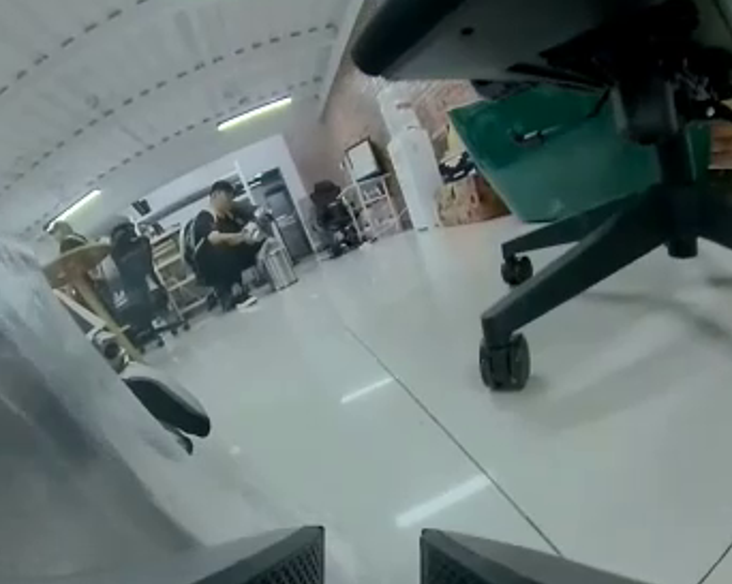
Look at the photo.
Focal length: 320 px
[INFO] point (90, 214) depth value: 4939 mm
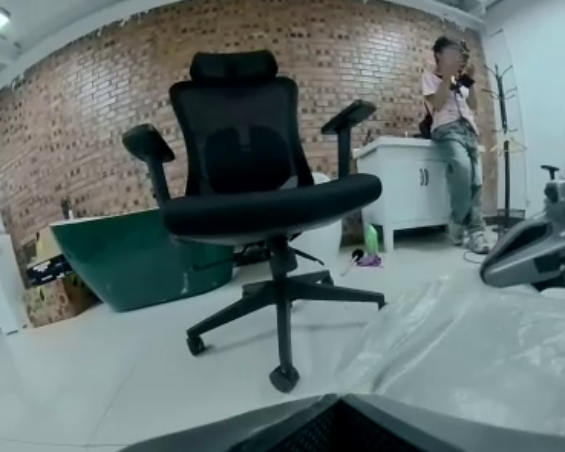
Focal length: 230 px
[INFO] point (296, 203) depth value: 474 mm
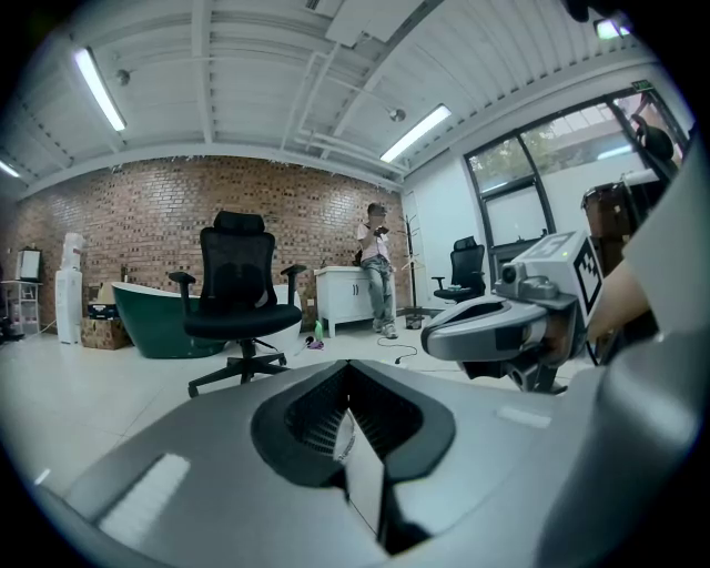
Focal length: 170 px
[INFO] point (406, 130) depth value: 2005 mm
